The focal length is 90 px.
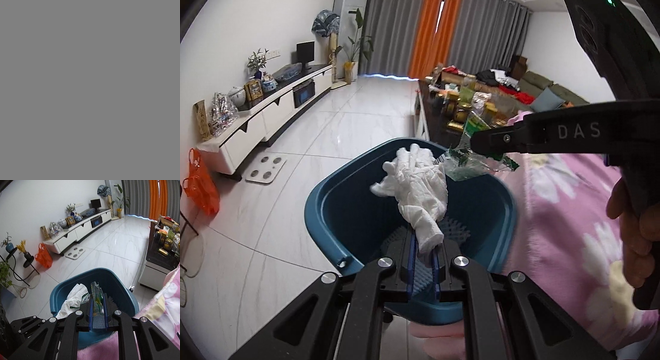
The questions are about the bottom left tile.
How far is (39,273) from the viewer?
4.497ft

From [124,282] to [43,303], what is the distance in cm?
106.9

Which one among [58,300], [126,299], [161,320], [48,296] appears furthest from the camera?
[48,296]

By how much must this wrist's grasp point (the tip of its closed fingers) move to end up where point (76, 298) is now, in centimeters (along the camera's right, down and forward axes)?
(-3.5, 0.2, 1.0)

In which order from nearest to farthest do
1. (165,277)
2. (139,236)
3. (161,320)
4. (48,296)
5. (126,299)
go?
(161,320) → (126,299) → (165,277) → (48,296) → (139,236)

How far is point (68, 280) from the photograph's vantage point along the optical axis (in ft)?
0.80

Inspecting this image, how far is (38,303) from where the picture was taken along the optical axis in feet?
3.22

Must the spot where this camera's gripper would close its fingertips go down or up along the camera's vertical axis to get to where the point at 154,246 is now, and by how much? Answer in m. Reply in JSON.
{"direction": "up", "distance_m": 0.282}

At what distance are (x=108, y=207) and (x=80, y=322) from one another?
3.15 m

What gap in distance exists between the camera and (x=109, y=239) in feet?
5.09

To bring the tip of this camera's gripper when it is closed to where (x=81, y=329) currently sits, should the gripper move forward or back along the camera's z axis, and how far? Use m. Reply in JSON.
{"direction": "back", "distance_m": 0.070}

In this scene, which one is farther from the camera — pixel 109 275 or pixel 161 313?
pixel 109 275

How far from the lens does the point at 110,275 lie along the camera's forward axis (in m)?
0.23

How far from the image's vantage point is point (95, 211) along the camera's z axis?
75.96 inches

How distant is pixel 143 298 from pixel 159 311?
800mm

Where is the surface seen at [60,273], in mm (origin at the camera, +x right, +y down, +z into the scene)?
(-454, 44, 1238)

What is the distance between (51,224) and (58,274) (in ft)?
2.98

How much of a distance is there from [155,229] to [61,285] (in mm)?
1288

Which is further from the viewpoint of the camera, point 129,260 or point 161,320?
point 129,260

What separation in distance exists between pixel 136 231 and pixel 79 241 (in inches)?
51.71

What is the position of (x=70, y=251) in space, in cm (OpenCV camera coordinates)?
(-37.3, -35.4, 155.0)

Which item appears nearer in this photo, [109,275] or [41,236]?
[109,275]

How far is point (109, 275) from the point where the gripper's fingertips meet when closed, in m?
0.12

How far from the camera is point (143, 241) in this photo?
1342 mm

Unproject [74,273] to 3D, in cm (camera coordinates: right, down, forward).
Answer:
(-22.0, 4.2, 117.0)

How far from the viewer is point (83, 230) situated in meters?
1.60

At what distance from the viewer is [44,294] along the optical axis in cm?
105.6
